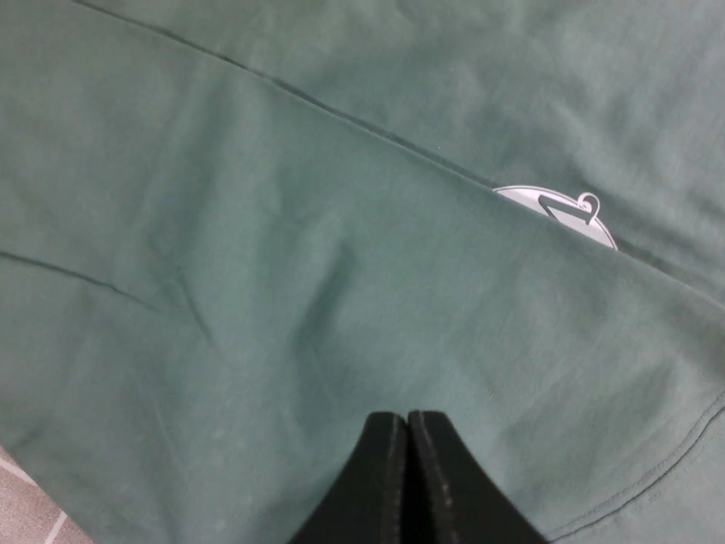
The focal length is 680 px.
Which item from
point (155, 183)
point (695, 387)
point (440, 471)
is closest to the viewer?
point (440, 471)

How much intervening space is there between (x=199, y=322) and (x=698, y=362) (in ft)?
0.617

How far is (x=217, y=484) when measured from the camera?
0.875 ft

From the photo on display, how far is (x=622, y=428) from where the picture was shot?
0.253 m

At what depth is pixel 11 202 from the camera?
288mm

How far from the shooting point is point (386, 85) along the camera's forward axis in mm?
274

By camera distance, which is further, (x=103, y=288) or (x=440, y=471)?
(x=103, y=288)

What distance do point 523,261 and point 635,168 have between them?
0.189ft

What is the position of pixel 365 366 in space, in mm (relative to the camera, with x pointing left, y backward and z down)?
(-1, -264, 36)

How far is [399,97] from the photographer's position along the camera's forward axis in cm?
27.3

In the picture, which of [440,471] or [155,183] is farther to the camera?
[155,183]

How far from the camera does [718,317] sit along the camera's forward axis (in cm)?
25.4

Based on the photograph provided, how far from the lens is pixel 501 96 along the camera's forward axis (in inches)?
10.68

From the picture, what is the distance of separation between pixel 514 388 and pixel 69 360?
17.6 cm

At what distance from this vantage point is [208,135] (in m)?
0.276

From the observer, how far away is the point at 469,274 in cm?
26.2

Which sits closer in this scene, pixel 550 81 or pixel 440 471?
pixel 440 471

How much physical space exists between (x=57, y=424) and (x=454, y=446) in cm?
22.3

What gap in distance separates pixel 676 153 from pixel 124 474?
0.817 ft

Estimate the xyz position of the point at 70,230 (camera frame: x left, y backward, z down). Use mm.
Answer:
(118, -283, -17)

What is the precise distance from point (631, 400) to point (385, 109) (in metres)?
0.146

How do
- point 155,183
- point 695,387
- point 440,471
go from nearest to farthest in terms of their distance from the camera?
point 440,471
point 695,387
point 155,183

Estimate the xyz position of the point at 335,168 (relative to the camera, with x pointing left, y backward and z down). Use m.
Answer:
(0.011, -0.271, -0.041)
